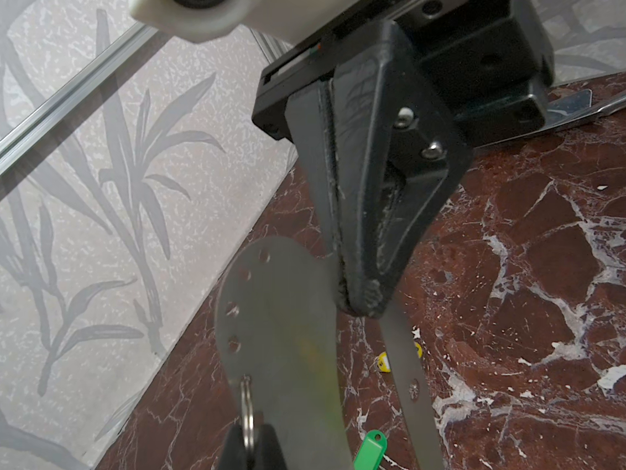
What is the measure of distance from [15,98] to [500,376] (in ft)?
2.23

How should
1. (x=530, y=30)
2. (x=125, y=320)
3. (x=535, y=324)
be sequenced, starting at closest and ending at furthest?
(x=530, y=30) < (x=535, y=324) < (x=125, y=320)

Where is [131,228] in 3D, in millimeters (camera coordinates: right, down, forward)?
(-320, -11, 611)

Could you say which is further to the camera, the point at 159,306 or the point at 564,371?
the point at 159,306

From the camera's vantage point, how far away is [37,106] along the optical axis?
1.632 ft

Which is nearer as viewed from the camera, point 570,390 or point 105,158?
point 570,390

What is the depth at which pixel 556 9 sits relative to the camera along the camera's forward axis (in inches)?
23.65

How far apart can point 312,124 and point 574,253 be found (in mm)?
382

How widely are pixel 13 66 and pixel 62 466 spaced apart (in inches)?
22.58

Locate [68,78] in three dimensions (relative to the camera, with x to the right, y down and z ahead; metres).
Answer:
(-0.386, -0.230, 0.529)

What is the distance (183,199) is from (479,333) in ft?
1.72

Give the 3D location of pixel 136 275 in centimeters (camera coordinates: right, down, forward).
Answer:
(-31.5, 6.8, 62.1)

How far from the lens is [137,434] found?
1.763 feet

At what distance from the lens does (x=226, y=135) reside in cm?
76.1

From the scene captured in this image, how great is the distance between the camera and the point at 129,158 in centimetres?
60.6

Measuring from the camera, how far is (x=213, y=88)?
2.410 feet

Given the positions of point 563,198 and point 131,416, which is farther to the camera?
point 131,416

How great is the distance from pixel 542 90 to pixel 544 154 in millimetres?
431

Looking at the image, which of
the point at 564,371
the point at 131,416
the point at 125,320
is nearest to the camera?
the point at 564,371

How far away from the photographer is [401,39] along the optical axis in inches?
5.09

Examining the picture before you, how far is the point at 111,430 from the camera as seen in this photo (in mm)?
588

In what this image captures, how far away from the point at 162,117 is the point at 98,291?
1.021ft

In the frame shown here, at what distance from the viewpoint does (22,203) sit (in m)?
0.48
